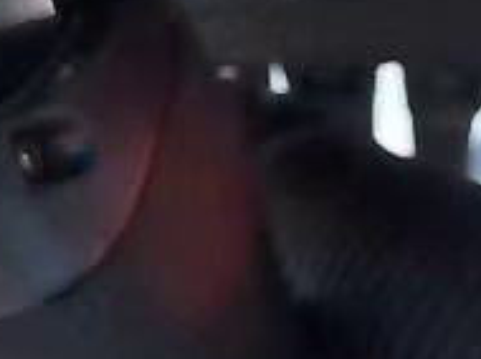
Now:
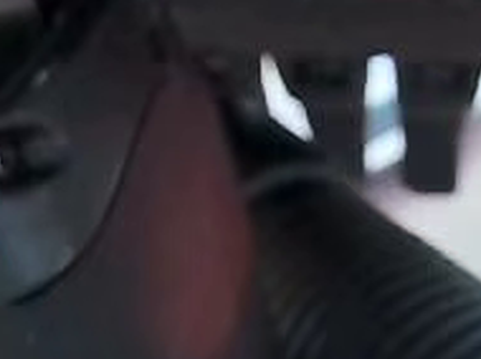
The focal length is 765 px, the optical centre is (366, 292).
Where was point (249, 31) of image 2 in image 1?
on the gripper
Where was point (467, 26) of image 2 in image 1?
on the gripper
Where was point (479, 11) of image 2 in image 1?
on the gripper
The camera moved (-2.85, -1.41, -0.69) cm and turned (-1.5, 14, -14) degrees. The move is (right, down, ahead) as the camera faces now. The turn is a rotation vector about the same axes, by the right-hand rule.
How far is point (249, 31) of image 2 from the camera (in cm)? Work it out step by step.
Same point in image 1: it moves with the camera, so can't triangulate
Depth by eye: about 7.1 cm
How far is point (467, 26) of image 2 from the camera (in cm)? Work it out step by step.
Same point in image 1: it moves with the camera, so can't triangulate
Depth by eye: about 7.0 cm
